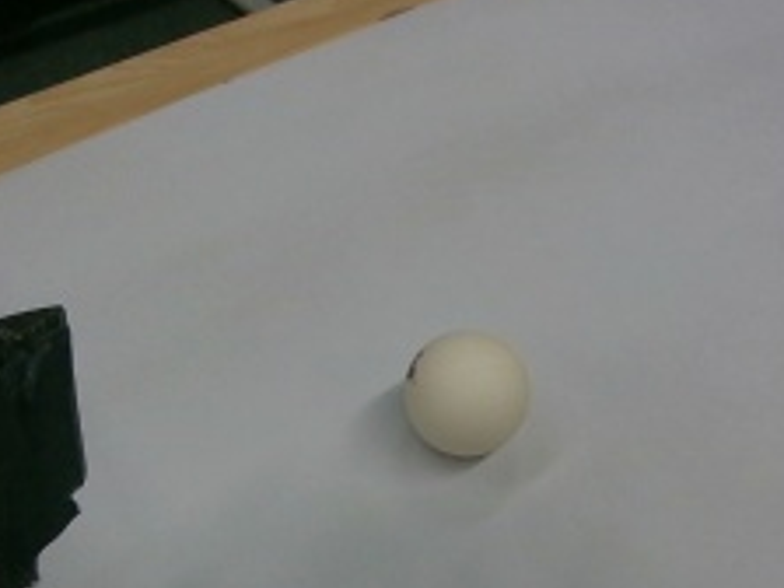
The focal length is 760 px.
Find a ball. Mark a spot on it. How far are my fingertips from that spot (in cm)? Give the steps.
Where the fingertips would meet: at (450, 355), depth: about 11.2 cm
Ball: at (467, 397), depth: about 22.8 cm
Forward = object depth - fingertip depth = 22.8 - 11.2 = 11.6 cm
Right of the fingertips: about 1.6 cm
Down from the fingertips: about 1.9 cm
Total distance = sqrt(forward^2 + right^2 + down^2) = sqrt(11.6^2 + 1.6^2 + 1.9^2) = 11.9 cm
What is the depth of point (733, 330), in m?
0.287
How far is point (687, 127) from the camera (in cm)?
38.0
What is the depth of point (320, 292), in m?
0.302
